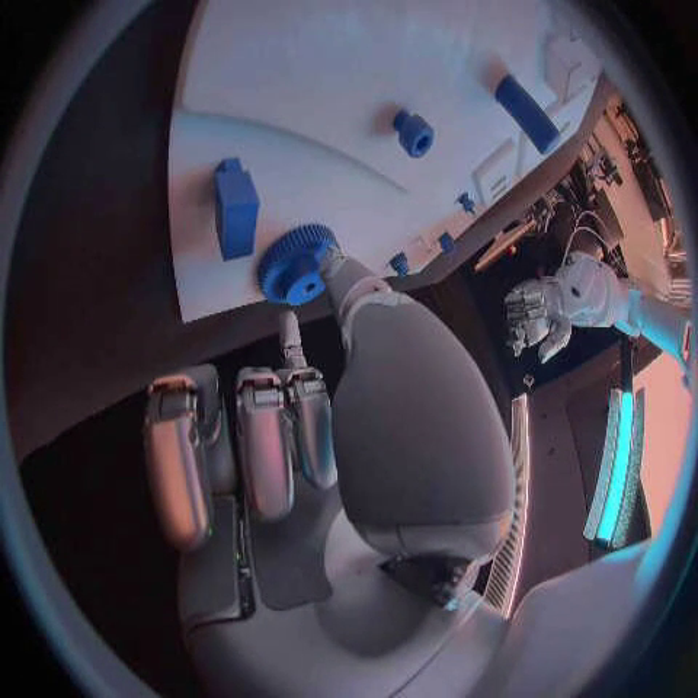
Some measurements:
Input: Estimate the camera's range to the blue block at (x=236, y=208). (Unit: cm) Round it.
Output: Around 5cm
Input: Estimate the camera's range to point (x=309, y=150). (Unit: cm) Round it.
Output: Around 7cm
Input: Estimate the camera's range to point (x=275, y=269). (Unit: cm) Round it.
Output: Around 11cm
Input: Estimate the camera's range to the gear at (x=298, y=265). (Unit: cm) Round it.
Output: Around 11cm
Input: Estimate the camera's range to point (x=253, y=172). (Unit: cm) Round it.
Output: Around 6cm
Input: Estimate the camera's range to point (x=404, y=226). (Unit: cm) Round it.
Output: Around 17cm
